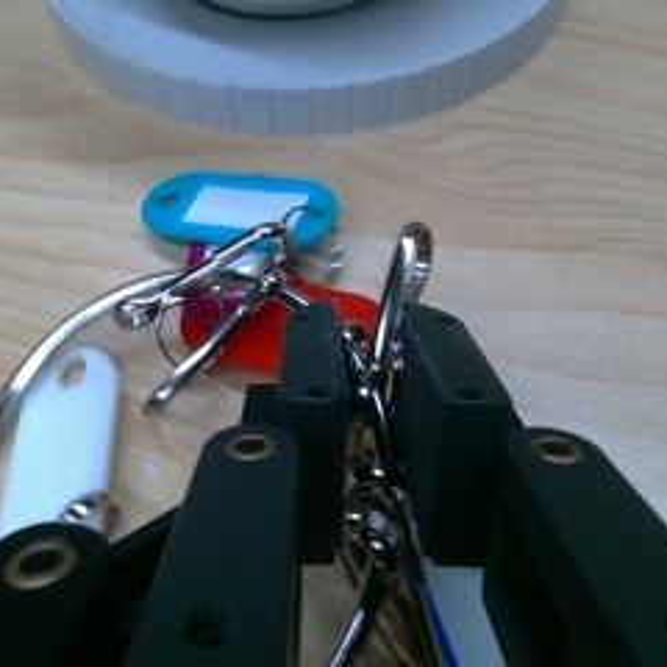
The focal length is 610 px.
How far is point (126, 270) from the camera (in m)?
0.14
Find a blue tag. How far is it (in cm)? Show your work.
Position in the image: (204, 207)
Endpoints: (143, 204), (334, 215)
Size in pixels = sqrt((334 - 143)^2 + (215 - 204)^2) = 191 px
Real size ≈ 4.5 cm
Distance = focal length * real size / size in pixels = 610 * 4.5 / 191 = 14.4 cm
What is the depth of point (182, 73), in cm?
15.3
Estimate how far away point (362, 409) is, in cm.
9.7
